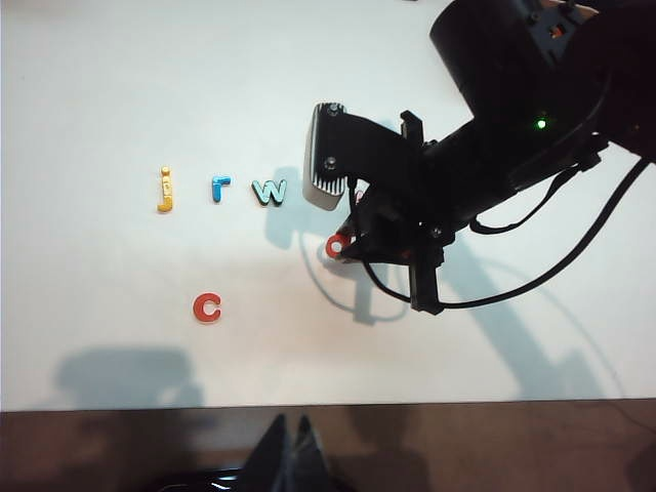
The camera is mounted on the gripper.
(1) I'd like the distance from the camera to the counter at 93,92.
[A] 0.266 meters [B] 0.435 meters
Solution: B
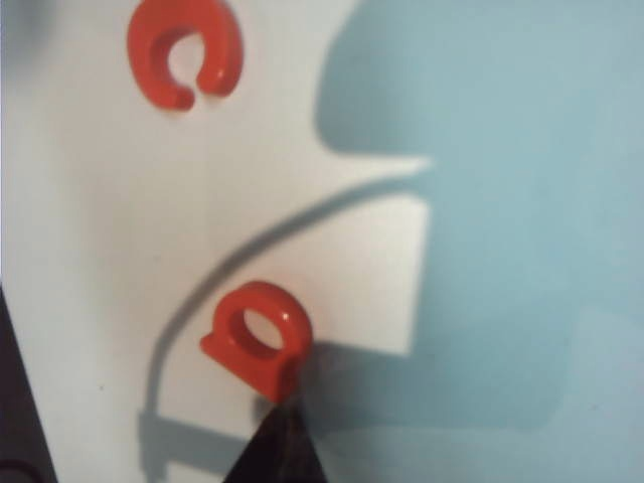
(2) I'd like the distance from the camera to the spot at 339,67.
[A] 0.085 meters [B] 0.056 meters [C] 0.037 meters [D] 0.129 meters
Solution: A
